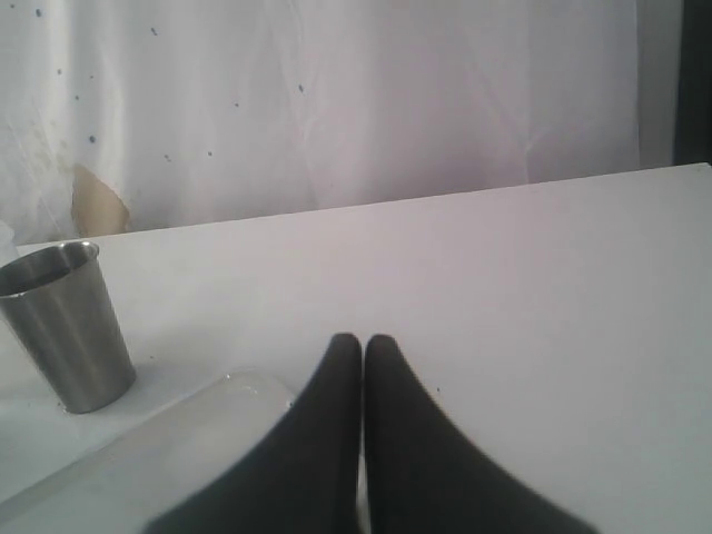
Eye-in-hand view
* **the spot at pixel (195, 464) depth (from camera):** 37.9 cm
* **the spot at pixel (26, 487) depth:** 38.4 cm
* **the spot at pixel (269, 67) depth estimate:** 80.2 cm
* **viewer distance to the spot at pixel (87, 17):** 79.5 cm
